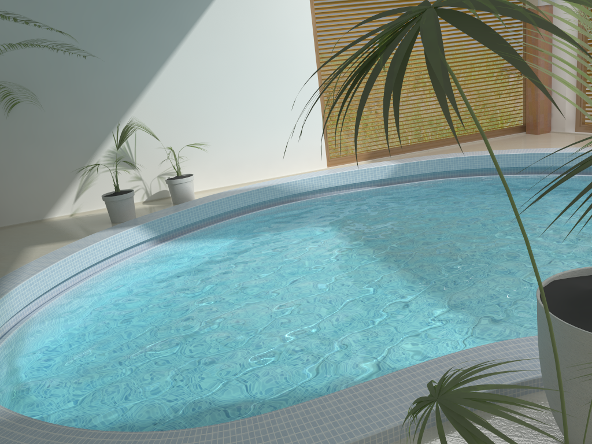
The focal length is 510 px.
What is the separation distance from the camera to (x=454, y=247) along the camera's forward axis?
509 cm

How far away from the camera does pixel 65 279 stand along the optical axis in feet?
16.9

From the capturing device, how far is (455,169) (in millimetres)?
7891

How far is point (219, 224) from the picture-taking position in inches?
277

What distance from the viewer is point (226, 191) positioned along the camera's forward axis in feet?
24.5

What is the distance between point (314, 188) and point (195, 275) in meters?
3.03

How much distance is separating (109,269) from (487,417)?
453 centimetres

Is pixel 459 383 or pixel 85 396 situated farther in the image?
pixel 85 396

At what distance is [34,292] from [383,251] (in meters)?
3.35

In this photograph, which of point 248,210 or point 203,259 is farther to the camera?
point 248,210

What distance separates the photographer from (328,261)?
5.13 meters

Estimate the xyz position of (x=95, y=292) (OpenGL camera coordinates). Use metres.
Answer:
(-1.99, -0.70, -5.08)

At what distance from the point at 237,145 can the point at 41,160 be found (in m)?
2.81

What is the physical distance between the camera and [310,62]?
807 centimetres

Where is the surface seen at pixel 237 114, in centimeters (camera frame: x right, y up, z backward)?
(-91, 165, -791)

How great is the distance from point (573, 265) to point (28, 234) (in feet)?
20.7

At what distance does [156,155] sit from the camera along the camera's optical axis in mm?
7674

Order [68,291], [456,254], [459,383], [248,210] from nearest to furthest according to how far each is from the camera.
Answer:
[459,383] → [456,254] → [68,291] → [248,210]

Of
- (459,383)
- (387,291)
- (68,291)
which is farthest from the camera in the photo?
(68,291)

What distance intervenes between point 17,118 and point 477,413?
6.97 metres

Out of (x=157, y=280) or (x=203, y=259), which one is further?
(x=203, y=259)

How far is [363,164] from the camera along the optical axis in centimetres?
817

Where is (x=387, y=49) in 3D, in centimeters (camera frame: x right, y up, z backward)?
(15, 28, -84)
